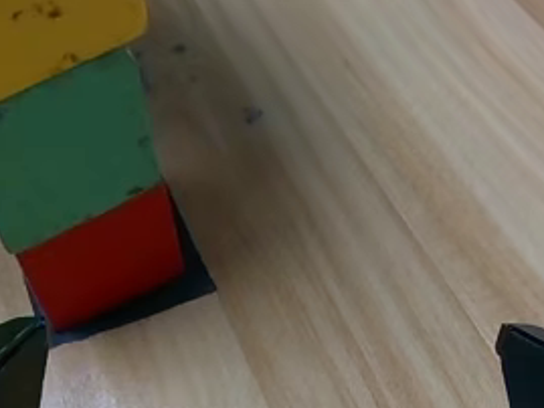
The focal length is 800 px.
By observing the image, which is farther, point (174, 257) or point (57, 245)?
point (174, 257)

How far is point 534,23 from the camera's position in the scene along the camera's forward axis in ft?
0.903

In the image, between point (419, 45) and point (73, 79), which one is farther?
point (419, 45)

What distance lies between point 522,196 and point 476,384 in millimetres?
61

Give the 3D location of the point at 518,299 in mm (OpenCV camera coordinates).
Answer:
(61, 24, 203)

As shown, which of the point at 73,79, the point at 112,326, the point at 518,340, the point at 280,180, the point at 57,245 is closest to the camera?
the point at 518,340

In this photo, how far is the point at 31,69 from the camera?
0.471 feet

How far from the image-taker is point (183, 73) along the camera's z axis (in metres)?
0.270

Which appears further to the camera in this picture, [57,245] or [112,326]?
[112,326]

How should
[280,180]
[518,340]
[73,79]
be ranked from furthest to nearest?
1. [280,180]
2. [73,79]
3. [518,340]

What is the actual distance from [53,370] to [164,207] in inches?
2.03

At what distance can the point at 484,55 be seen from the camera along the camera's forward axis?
267 mm

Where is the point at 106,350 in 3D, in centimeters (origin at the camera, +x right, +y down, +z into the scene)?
(-4.3, 3.8, 20.0)

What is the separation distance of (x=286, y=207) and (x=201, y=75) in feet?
0.210

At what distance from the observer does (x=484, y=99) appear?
0.253m

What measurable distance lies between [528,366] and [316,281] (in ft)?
0.309

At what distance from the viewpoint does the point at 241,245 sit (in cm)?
22.1

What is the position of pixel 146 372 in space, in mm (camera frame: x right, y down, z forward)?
(-31, 42, 195)

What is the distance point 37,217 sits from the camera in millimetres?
169

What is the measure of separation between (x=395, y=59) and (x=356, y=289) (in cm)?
9.2

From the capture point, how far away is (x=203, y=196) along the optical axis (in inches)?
9.21

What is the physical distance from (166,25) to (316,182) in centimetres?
9.1

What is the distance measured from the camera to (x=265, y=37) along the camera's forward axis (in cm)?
28.0
